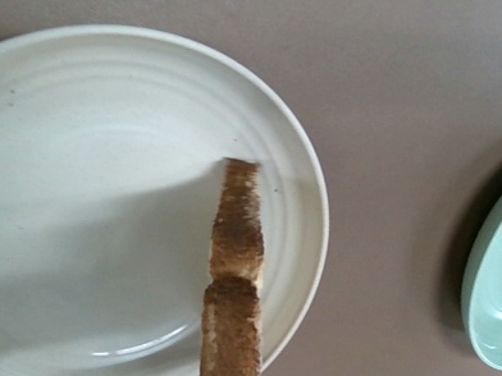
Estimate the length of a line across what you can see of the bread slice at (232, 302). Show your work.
Real span ≈ 1.6 cm
Edges: (204, 302), (259, 303)
Span in the image = √((259 − 204)² + (303 − 302)²) = 55 px
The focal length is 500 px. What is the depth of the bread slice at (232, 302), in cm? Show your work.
Depth = focal length × real span ÷ span in the image = 500 × 1.6 ÷ 55 = 14.5 cm
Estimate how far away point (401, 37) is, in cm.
25.3
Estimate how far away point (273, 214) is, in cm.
25.7
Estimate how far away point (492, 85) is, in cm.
29.2
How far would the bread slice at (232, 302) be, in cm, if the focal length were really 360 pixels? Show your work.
Depth = focal length × real span ÷ span in the image = 360 × 1.6 ÷ 55 = 10.5 cm
